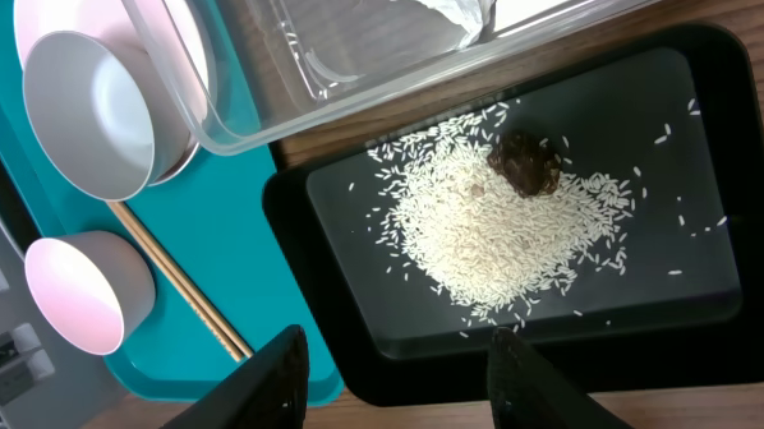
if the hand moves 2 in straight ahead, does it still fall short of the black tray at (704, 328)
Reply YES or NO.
YES
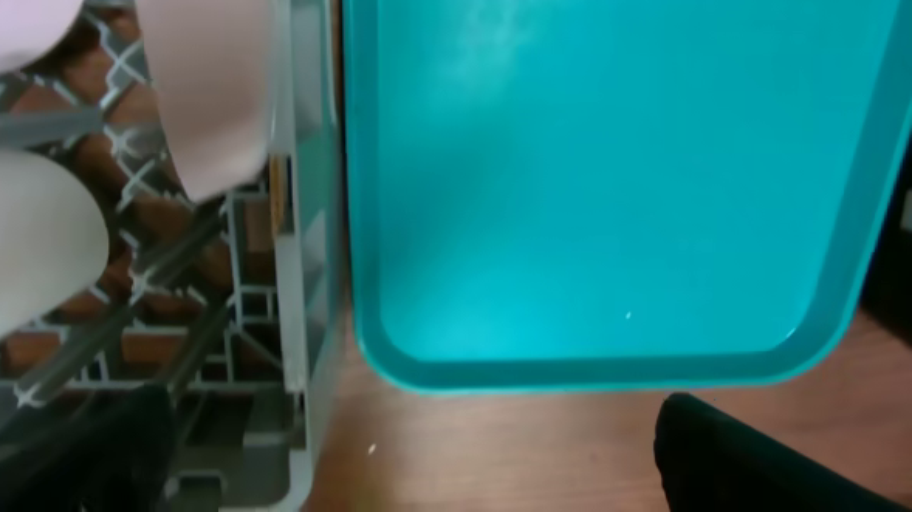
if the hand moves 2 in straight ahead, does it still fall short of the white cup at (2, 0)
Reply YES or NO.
YES
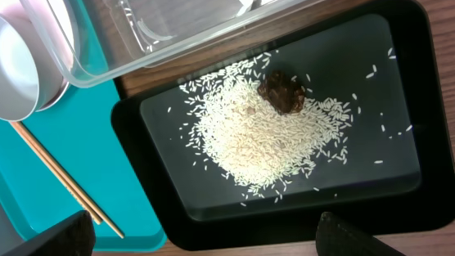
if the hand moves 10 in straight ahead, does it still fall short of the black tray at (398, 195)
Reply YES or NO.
NO
